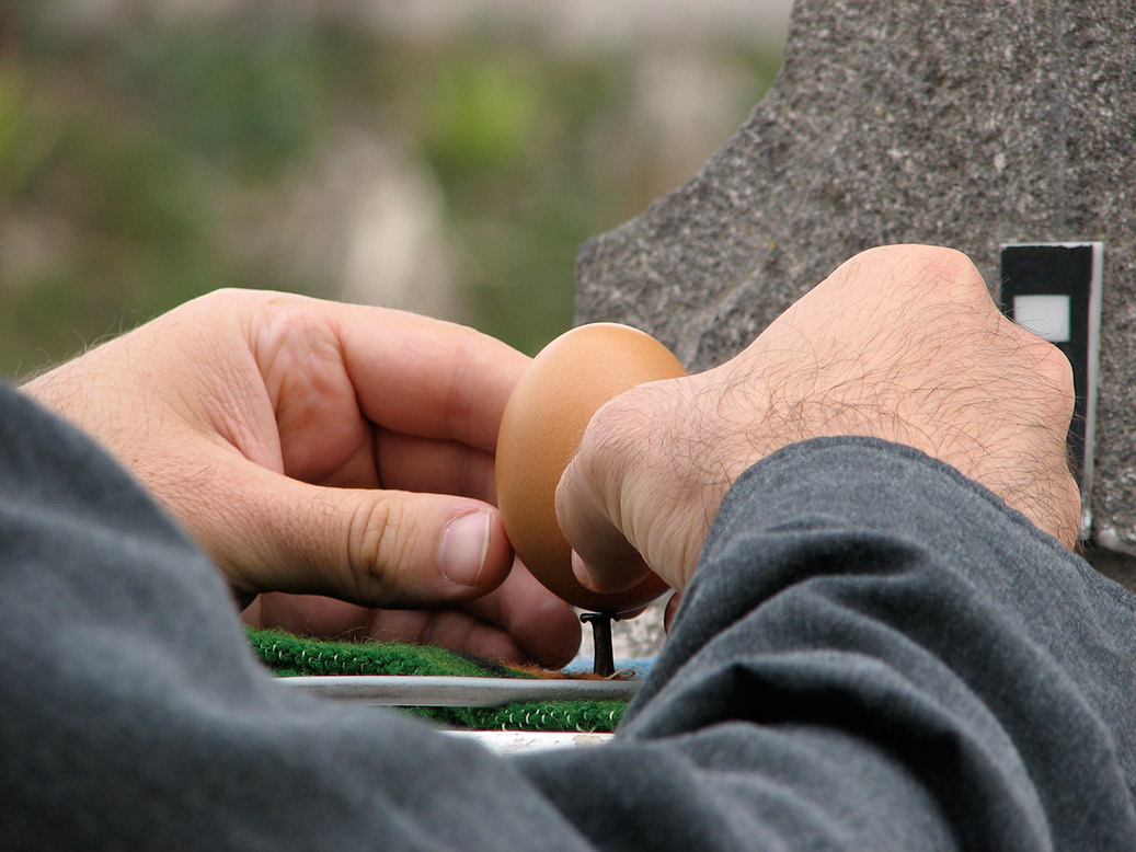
Question: depth from camera for the brown egg
Answer in mm. A rough figure will do.
Answer: 318

Question: The surface at column 840, row 162: more than 240 mm from the lens or not?
Answer: Yes.

Question: Compute the norm of the vector from the surface at column 1115, row 123 to the brown egg near column 558, row 438. Answer in mm. A rough figure will do.
Answer: 145

Question: Work out how far the surface at column 1124, row 187 is from the camera's viewpoint. Answer in mm. A rough figure will do.
Answer: 357

Question: In this picture, how far from the camera is the surface at column 1043, row 13? Answer in mm. A rough figure will do.
Answer: 360

Question: i need the depth for the surface at column 1115, row 123
Answer in mm. A rough figure will do.
Answer: 356

